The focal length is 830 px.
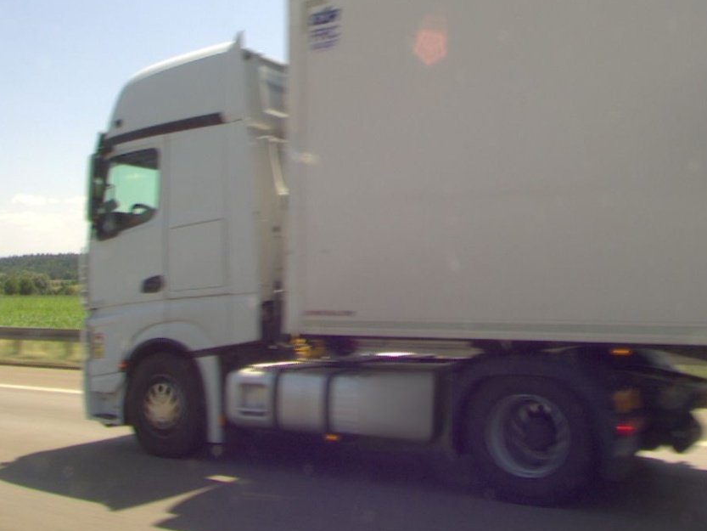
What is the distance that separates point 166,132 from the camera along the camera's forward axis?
26.4 ft

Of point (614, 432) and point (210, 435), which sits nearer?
point (614, 432)

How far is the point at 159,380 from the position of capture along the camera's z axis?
810 cm

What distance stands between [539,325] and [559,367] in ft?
3.01

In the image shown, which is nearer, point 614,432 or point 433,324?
point 614,432

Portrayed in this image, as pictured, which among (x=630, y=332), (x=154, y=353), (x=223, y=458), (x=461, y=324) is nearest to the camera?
(x=630, y=332)

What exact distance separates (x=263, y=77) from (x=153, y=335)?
2.61 meters

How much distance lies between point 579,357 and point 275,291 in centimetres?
265

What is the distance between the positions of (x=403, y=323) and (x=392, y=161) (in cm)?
123

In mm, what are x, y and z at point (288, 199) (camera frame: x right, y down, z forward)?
(-568, -552, 7278)

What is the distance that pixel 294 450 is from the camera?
7.12 metres

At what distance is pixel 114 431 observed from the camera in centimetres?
957

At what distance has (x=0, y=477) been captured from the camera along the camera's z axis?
23.4 feet

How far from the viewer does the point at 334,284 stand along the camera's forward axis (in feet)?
22.9

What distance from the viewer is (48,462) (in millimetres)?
7698

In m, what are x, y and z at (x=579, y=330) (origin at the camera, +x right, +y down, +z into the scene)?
(1.57, 0.43, 5.73)

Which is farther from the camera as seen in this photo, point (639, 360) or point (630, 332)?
point (639, 360)

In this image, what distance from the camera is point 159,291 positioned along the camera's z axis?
815 centimetres

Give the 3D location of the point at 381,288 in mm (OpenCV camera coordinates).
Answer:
(223, 175, 6666)

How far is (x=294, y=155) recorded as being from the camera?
7.23 m

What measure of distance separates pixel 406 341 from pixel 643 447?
2036mm

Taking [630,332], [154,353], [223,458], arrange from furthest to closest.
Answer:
[154,353]
[223,458]
[630,332]

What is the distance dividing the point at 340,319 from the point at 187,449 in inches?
101
